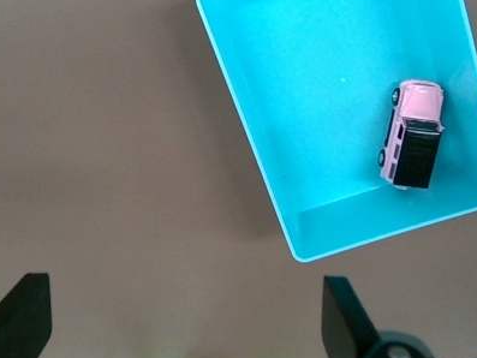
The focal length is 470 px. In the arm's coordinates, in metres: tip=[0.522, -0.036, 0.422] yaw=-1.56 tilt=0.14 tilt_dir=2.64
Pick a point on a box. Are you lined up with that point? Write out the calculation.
Box: pixel (315, 79)
Where the gripper would land: (232, 84)
Error right in the picture: about 0.101 m
Error up in the picture: about 0.006 m
Picture right, in the arm's axes = (cos(yaw), sin(yaw)) = (cos(-1.56), sin(-1.56)) = (0.011, -1.000)
Picture up, in the arm's axes = (-sin(yaw), cos(yaw)) = (1.000, 0.011)
Move = error right * picture right + error up * picture up = 0.101 * (0.011, -1.000) + 0.006 * (1.000, 0.011) = (0.007, -0.101) m
New position = tip + move = (0.522, -0.036) + (0.007, -0.101) = (0.529, -0.137) m
Distance to move = sqrt(0.007^2 + (-0.101)^2) = 0.101 m
Lined up (within 0.02 m)? 0.101 >= 0.02, so no
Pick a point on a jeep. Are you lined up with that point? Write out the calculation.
Jeep: pixel (412, 135)
Where the gripper would land: (232, 84)
Error right in the picture: about 0.205 m
Error up in the picture: about -0.048 m
Picture right, in the arm's axes = (cos(yaw), sin(yaw)) = (cos(-1.56), sin(-1.56)) = (0.011, -1.000)
Picture up, in the arm's axes = (-sin(yaw), cos(yaw)) = (1.000, 0.011)
Move = error right * picture right + error up * picture up = 0.205 * (0.011, -1.000) + (-0.048) * (1.000, 0.011) = (-0.046, -0.206) m
New position = tip + move = (0.522, -0.036) + (-0.046, -0.206) = (0.476, -0.242) m
Distance to move = sqrt((-0.046)^2 + (-0.206)^2) = 0.211 m
Lined up (within 0.02 m)? 0.211 >= 0.02, so no
